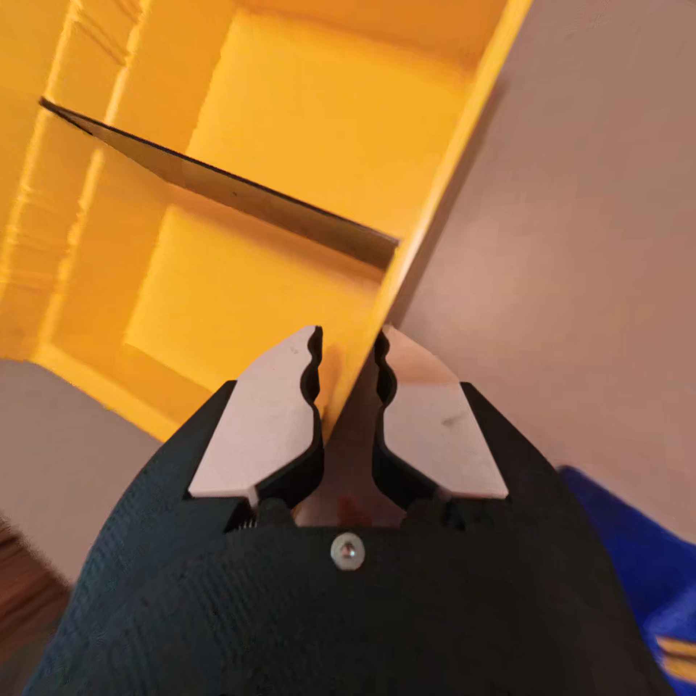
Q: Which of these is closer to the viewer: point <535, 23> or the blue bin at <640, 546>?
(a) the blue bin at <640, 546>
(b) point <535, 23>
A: (a) the blue bin at <640, 546>
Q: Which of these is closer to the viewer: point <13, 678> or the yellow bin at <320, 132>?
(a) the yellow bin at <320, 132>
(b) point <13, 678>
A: (a) the yellow bin at <320, 132>
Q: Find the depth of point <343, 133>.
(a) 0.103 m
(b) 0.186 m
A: (b) 0.186 m
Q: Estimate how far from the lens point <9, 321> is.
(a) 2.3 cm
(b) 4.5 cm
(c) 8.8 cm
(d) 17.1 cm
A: (d) 17.1 cm
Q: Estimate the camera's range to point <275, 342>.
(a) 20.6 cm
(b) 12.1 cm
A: (a) 20.6 cm
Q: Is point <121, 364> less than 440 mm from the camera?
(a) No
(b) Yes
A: (b) Yes
